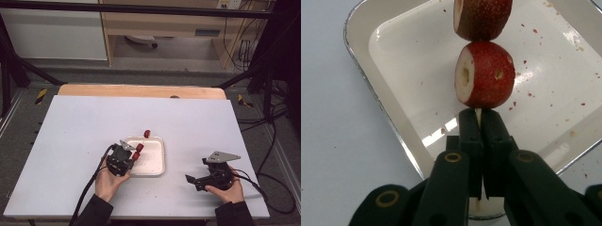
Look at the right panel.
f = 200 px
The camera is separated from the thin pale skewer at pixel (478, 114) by 9.2 centimeters.
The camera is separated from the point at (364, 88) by 13.2 centimeters.
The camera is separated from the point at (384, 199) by 5.5 centimeters.
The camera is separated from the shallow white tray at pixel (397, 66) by 13.3 centimeters.
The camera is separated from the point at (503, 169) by 7.2 centimeters.
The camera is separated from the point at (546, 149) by 11.9 centimeters.
